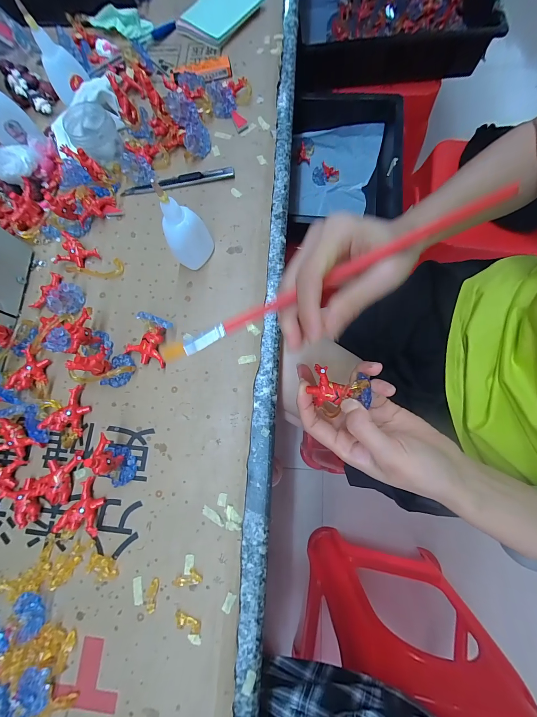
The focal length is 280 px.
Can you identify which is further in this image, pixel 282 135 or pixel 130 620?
pixel 282 135

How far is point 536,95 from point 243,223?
75.15 inches

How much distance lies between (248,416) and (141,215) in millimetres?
273

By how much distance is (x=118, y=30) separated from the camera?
1.356ft

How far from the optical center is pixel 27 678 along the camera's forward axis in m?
0.226

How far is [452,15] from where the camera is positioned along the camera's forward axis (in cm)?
69.5

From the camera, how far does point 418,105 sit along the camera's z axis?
2.339 feet

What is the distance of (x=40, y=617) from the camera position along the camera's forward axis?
0.240m

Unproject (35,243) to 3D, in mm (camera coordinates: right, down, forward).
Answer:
(-284, -139, 338)

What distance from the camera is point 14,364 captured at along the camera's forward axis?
305 millimetres

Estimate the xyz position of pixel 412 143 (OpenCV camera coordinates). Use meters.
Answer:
(0.410, -0.613, 0.791)

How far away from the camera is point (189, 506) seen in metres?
0.260

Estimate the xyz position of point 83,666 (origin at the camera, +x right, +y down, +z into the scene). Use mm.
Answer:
(-160, 266, 240)

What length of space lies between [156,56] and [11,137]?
232 millimetres

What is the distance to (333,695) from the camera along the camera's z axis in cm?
37.0

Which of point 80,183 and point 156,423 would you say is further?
point 80,183

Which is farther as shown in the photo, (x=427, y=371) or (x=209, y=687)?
(x=427, y=371)

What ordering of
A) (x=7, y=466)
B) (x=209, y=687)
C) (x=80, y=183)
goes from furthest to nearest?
1. (x=80, y=183)
2. (x=7, y=466)
3. (x=209, y=687)

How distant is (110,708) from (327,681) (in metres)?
0.314

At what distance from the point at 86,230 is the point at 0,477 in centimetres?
28.2

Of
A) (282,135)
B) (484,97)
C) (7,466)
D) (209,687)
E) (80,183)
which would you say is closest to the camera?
(209,687)

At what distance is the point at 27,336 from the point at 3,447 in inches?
4.58

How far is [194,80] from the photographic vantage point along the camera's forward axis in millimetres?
354
